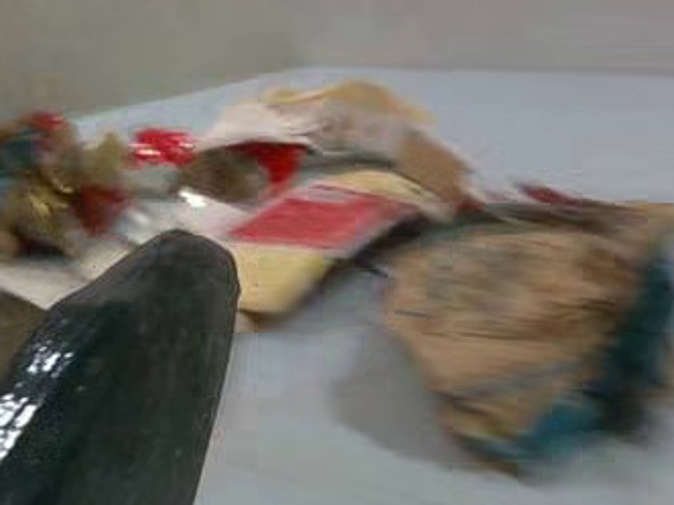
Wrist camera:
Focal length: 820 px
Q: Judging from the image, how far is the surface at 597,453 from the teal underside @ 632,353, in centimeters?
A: 3.2 centimeters
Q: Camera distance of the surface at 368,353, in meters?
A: 0.318 meters
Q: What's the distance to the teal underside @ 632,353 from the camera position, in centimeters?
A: 24.0 centimeters
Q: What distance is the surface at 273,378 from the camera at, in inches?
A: 12.0 inches
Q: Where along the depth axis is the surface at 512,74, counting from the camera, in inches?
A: 37.0 inches
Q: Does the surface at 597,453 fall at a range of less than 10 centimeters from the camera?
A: no
